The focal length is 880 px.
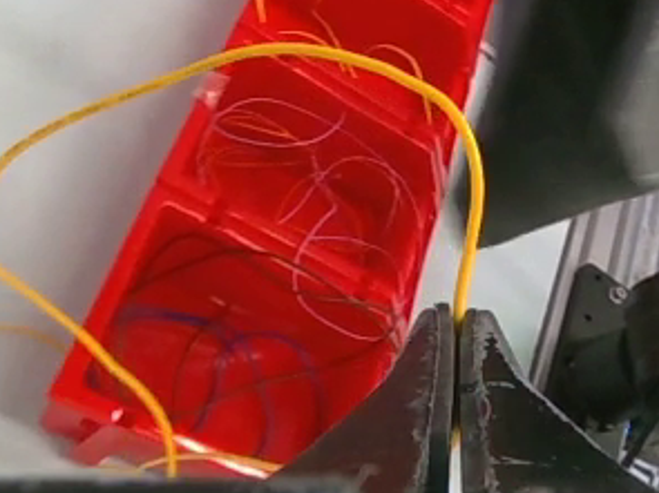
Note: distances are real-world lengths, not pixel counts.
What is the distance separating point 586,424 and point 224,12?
38.5 centimetres

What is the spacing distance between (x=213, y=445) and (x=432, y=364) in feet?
1.294

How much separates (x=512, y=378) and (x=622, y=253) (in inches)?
25.48

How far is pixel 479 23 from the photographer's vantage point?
679mm

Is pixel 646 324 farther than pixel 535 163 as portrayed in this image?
Yes

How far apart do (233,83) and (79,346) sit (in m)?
0.200

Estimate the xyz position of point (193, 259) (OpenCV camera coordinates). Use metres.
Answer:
(-0.073, 0.007, 0.495)

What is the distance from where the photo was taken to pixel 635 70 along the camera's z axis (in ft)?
0.465

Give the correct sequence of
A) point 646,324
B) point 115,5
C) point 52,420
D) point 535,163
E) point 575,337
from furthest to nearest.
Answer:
point 575,337
point 115,5
point 646,324
point 52,420
point 535,163

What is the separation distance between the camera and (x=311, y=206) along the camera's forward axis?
22.82 inches

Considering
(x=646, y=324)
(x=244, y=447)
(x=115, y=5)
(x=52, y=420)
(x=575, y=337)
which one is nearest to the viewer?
(x=52, y=420)

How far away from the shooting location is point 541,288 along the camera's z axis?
660 millimetres

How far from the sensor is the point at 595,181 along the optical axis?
193 millimetres

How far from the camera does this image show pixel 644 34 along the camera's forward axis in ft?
0.480

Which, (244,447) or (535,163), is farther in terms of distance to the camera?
(244,447)

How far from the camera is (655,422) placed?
23.52 inches

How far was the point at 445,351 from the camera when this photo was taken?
0.122 m

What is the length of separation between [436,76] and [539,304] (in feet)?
0.621

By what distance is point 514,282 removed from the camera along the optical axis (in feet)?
2.130

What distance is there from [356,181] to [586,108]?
387mm

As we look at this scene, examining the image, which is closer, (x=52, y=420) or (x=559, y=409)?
(x=52, y=420)

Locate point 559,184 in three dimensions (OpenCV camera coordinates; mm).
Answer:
(51, -14, 190)

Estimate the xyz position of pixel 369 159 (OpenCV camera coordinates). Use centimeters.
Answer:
(2.7, -5.7, 56.8)
